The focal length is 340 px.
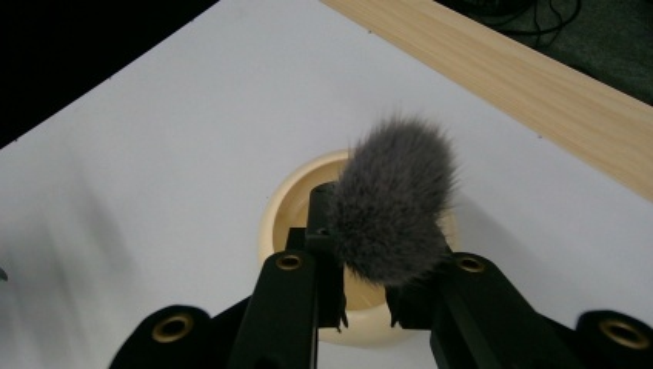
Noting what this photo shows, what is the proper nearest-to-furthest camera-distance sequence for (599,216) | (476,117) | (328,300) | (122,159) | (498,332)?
(498,332), (328,300), (599,216), (476,117), (122,159)

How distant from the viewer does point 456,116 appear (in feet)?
0.97

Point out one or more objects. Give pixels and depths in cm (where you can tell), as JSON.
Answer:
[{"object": "brush", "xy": [393, 202]}, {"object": "wooden strip", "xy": [530, 85], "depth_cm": 32.1}]

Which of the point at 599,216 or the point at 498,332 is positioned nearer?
the point at 498,332

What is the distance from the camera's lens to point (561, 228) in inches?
9.33

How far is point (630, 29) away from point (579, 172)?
1307 mm

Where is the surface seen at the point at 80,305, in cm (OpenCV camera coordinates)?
(-21.0, 10.4, 28.4)

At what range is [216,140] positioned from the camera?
13.21 inches

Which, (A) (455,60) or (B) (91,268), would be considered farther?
(A) (455,60)

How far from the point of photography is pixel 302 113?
0.33m

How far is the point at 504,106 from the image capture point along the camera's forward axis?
31.6cm

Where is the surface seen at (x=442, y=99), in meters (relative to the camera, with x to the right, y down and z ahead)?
(0.107, -0.078, 0.306)

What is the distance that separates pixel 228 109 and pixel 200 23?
161 millimetres

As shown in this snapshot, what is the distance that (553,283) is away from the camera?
0.22 metres

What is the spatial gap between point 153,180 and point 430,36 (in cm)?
33.3

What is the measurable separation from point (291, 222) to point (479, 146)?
18.0 cm

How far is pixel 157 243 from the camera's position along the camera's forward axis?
29.7cm

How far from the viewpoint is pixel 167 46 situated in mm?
420
